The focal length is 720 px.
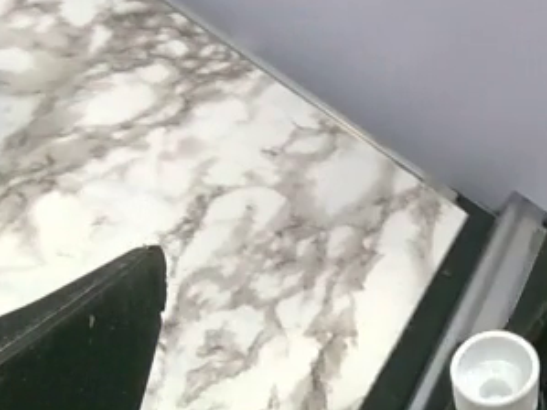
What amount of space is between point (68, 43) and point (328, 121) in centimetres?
25.9

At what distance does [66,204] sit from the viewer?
2.000ft

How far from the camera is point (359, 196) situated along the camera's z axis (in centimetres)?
69.8

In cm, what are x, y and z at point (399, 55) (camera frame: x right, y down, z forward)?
(12.9, -15.3, 72.1)

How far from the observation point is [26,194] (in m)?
0.605

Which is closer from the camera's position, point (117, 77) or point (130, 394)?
point (130, 394)

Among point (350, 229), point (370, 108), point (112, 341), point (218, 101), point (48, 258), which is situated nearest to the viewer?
point (112, 341)

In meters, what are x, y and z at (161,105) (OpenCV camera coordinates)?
(-0.102, -0.094, 0.695)

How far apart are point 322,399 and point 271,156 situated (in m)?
0.240

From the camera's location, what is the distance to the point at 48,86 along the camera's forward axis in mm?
671

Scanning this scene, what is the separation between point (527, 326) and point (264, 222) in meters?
0.475

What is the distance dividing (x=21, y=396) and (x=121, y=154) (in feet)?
1.854

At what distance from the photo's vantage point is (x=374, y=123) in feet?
2.597

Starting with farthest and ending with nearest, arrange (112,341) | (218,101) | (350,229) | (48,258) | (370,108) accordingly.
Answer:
(370,108) > (218,101) > (350,229) > (48,258) > (112,341)

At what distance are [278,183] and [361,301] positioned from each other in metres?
0.135

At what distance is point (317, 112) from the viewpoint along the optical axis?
74.8 centimetres

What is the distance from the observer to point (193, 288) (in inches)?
23.44

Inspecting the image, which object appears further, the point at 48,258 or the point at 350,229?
the point at 350,229

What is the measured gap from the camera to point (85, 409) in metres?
0.116

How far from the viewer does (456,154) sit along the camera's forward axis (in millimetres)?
758

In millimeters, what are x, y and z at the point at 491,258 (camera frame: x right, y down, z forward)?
(218, 54, 697)

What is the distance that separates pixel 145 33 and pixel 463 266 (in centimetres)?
39.3

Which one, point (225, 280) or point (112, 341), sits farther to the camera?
point (225, 280)
